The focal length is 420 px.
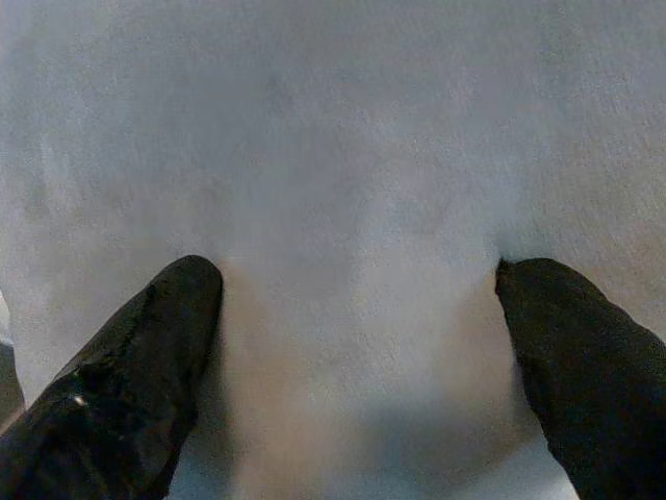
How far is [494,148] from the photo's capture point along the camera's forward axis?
0.09 meters

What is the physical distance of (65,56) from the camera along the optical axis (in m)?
0.11

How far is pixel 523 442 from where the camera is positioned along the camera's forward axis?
0.09 meters

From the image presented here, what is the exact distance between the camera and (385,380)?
0.09 meters

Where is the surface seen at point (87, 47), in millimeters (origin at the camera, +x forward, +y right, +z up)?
(109, -63, 52)

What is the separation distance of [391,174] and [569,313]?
0.145ft

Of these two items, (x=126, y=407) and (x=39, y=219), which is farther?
(x=39, y=219)

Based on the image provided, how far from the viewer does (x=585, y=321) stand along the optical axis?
72mm

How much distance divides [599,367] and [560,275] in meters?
0.02

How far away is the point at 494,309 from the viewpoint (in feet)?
0.30

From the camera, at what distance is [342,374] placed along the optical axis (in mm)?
93

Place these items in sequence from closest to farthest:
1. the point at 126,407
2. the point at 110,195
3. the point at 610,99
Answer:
the point at 126,407 → the point at 610,99 → the point at 110,195

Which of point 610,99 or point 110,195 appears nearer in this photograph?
point 610,99

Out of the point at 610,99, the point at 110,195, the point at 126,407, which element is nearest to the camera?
the point at 126,407

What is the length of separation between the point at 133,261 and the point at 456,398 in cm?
8.5

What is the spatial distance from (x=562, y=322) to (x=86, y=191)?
0.382ft

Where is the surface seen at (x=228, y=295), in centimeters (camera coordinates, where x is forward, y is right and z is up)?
(10.1, -2.5, -1.2)

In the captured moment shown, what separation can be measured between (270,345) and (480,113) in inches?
2.73

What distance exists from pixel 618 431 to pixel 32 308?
5.31 inches

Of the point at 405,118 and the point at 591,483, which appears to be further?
the point at 405,118

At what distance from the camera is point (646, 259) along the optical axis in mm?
87

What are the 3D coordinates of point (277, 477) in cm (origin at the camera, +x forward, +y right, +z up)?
(9.4, -1.2, -5.2)

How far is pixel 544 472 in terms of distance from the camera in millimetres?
88
